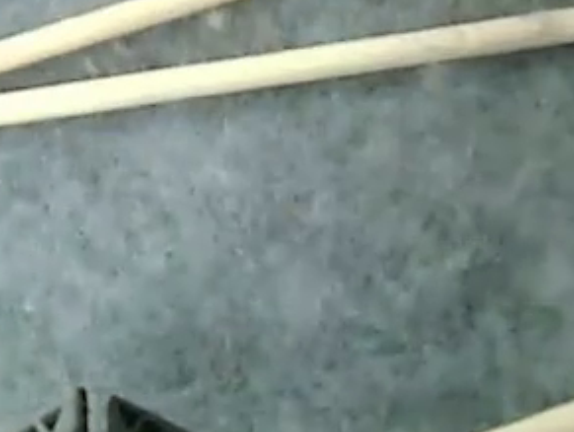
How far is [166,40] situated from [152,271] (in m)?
0.043

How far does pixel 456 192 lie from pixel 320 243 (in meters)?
0.025

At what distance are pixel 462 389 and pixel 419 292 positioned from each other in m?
0.018

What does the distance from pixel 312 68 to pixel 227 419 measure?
0.064m

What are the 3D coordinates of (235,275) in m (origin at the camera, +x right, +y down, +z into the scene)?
(-0.009, 0.010, 0.156)

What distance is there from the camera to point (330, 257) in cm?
15.7

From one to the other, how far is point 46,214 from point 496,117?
82 mm

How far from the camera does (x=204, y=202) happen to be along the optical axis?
158mm

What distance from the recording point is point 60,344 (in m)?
0.152

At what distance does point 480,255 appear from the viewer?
0.522 feet

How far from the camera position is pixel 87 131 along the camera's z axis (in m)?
0.160

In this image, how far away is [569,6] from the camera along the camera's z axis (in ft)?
0.555

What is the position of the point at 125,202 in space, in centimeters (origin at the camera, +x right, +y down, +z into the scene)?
(-2.9, -0.3, 15.8)

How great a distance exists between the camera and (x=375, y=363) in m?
0.154

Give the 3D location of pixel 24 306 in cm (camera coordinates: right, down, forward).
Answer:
(-4.6, 1.6, 15.3)

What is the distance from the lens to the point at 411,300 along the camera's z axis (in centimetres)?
15.6

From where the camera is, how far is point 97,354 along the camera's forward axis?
15.2 centimetres
